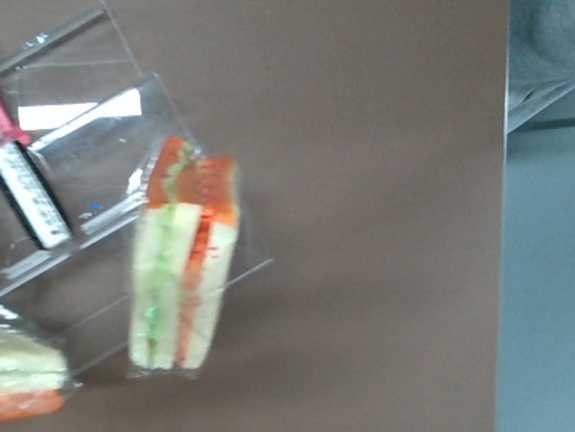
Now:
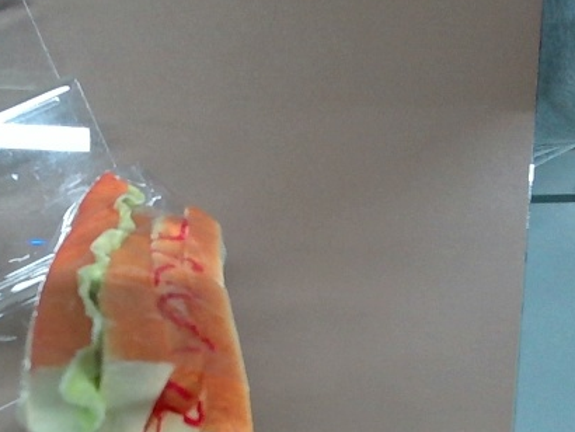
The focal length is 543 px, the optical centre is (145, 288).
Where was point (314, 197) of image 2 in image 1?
[332, 137]
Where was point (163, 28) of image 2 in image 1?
[210, 24]
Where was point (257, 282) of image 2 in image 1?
[292, 204]
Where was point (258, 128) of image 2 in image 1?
[286, 89]
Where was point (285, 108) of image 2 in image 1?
[305, 72]
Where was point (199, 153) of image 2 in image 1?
[243, 112]
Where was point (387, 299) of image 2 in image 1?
[394, 210]
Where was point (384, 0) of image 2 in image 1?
out of view
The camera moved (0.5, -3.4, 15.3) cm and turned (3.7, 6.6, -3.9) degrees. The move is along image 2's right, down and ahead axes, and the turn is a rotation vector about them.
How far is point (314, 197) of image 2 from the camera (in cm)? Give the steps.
Match in image 1: (332, 137)
Lens distortion: small
With the camera's turn undone = (332, 137) rotated by (-3.7, -6.6, 3.9) degrees = (270, 189)
Parallax in x = 270 − 314 = -44 px
Pixels from centre = 270 − 145 = 125 px
Depth = (focal length × move right − pixels from centre × move ahead) / parallax = (543 × 0.5 − 125 × 15.3) / (-44) = (271.5 − 1912.5) / (-44) = -1641 / (-44) = 37.3 cm
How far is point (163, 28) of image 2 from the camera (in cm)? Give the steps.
Match in image 1: (210, 24)
Lens distortion: small
With the camera's turn undone = (210, 24) rotated by (-3.7, -6.6, 3.9) degrees = (162, 71)
Parallax in y = 71 − 28 = 43 px
Pixels from centre = 71 − 288 = -217 px
Depth = (focal length × move down − pixels from centre × move ahead) / parallax = (543 × (-3.4) − (-217) × 15.3) / 43 = (-1846.2 − (-3320.1)) / 43 = 1473.9 / 43 = 34.3 cm
